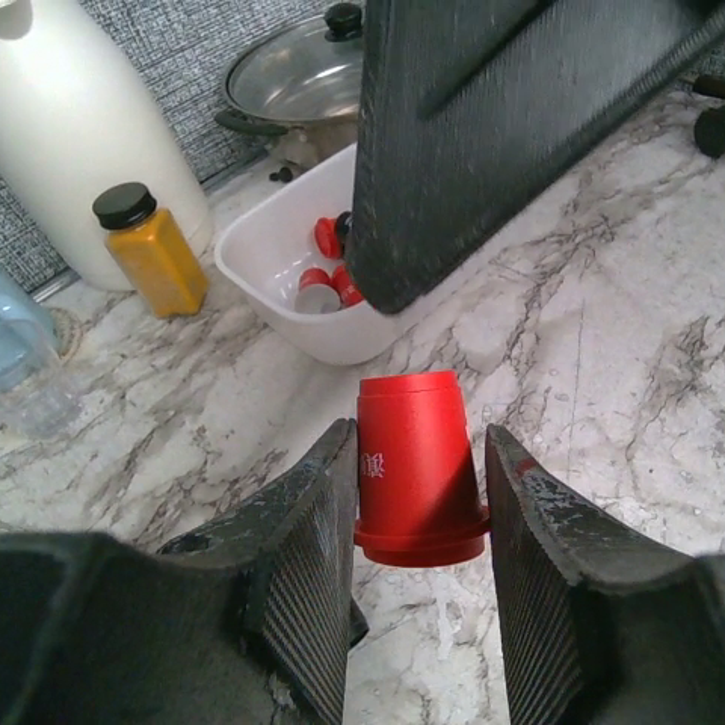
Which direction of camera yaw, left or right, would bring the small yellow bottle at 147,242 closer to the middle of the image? Left.
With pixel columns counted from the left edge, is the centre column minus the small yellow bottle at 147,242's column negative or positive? Positive.
